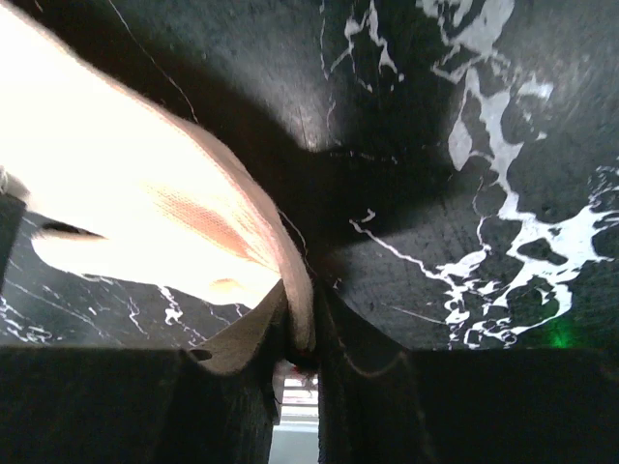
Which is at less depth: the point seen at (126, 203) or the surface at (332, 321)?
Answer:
The surface at (332, 321)
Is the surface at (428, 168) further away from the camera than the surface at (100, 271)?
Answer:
No
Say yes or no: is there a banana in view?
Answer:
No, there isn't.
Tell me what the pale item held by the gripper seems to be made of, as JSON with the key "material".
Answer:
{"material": "fabric"}
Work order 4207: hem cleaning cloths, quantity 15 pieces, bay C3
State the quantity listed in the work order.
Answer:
15 pieces
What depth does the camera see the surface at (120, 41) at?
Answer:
Approximately 10.8 centimetres
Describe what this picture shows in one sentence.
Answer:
Dark gripper fingers are pinching a piece of pale, cream-coloured fabric above a black surface with white marble-like veining.
